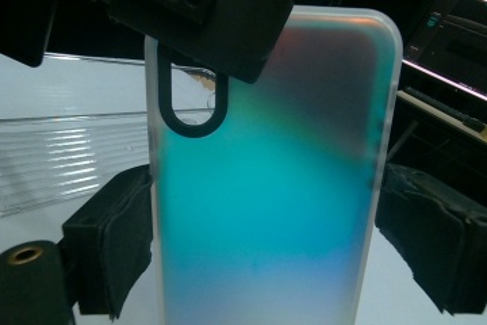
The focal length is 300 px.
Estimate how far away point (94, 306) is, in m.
0.064
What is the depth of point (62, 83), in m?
0.353
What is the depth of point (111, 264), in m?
0.063
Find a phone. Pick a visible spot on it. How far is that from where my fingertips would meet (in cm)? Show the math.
Where the fingertips would meet: pixel (263, 179), depth ~ 11.2 cm
Phone: pixel (267, 174), depth ~ 8.8 cm
Forward = object depth - fingertip depth = 8.8 - 11.2 = -2.4 cm
Right of the fingertips ~ -0.1 cm
Down from the fingertips ~ -0.3 cm
Distance = sqrt(forward**2 + right**2 + down**2) = sqrt((-2.4)**2 + (-0.1)**2 + (-0.3)**2) = 2.4 cm
